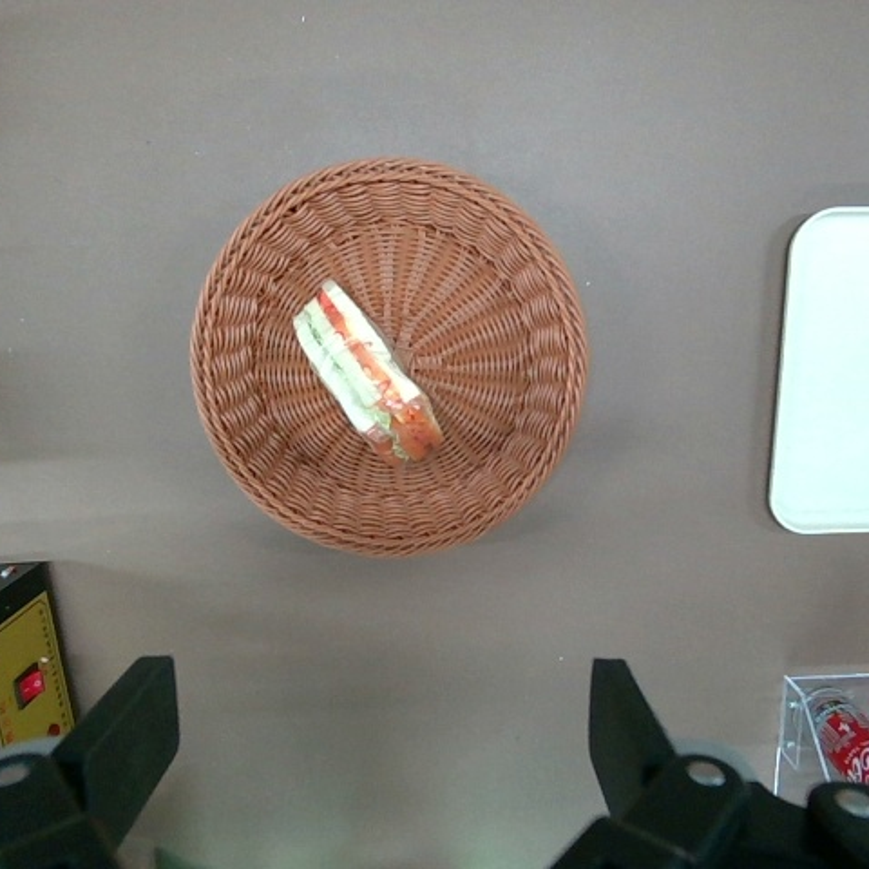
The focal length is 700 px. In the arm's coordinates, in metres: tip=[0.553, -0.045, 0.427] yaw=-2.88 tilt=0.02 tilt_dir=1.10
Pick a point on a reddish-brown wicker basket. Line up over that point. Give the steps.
Reddish-brown wicker basket: at (466, 288)
Where the gripper would land: (426, 437)
Gap right in the picture ≈ 0.030 m
Gap up in the picture ≈ 0.102 m
Picture right, in the arm's axes = (cos(yaw), sin(yaw)) = (cos(-2.88), sin(-2.88)) = (-0.966, -0.259)
Picture up, in the arm's axes = (-sin(yaw), cos(yaw)) = (0.259, -0.966)
Move = gap right × picture right + gap up × picture up = 0.030 × (-0.966, -0.259) + 0.102 × (0.259, -0.966) = (-0.003, -0.106) m
Goal = tip + move = (0.553, -0.045) + (-0.003, -0.106) = (0.550, -0.151) m
Distance to move = √((-0.003)² + (-0.106)²) = 0.106 m
Lined up before moving (within 0.02 m)? 0.106 ≥ 0.02, so no
